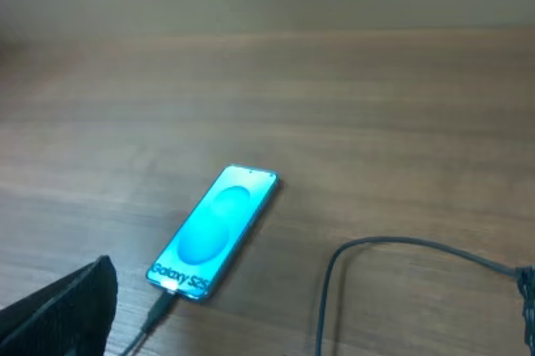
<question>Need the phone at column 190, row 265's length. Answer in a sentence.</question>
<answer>The object referred to as the phone at column 190, row 265 is roughly 14.4 cm long.</answer>
